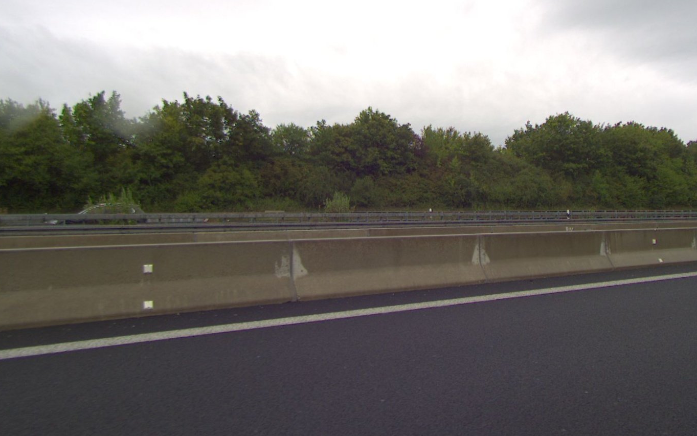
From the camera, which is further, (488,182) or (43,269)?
(488,182)

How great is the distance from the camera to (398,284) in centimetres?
788

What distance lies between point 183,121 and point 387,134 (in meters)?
22.9

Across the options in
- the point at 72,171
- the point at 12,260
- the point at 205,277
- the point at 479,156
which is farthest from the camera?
the point at 479,156

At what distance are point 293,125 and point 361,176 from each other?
1036cm

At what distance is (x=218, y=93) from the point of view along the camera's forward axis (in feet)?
182

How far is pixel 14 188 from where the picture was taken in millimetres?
46344

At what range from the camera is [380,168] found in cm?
5939

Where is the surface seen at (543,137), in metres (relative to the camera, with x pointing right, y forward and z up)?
(28.29, 71.11, 11.18)

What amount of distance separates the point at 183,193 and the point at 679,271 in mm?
46299

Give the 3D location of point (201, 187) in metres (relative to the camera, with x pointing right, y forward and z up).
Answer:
(-14.37, 50.17, 2.94)

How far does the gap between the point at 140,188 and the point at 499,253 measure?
46.1 meters

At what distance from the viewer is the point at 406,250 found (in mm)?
8103

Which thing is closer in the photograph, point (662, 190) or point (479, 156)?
point (479, 156)

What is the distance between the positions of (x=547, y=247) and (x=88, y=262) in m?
7.77

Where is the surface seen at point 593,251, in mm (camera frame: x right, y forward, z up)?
(5076, 10218, -667)

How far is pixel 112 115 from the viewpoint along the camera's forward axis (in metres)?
52.5

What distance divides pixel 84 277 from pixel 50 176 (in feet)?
153

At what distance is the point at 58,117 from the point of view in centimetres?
5061

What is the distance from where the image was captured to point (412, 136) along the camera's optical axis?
201 feet

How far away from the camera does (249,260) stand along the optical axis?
692cm

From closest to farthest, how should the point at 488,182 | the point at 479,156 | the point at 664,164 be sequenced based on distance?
the point at 488,182 → the point at 479,156 → the point at 664,164
